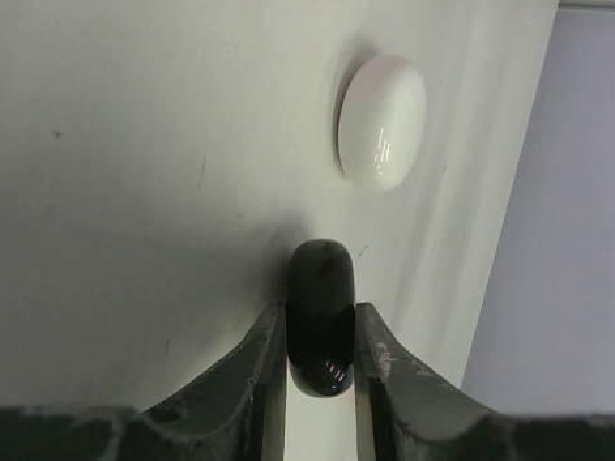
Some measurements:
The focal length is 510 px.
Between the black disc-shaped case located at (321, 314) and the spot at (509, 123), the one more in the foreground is the black disc-shaped case located at (321, 314).
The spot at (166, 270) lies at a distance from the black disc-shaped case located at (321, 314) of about 4.2 cm.
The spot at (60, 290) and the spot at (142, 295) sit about 2.1 cm from each other.
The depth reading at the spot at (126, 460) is 3.5 cm.
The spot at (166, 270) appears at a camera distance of 11.7 cm.
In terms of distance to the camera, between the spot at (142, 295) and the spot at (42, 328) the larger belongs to the spot at (142, 295).
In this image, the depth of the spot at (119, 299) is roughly 10.7 cm.
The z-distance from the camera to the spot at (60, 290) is 9.4 cm.
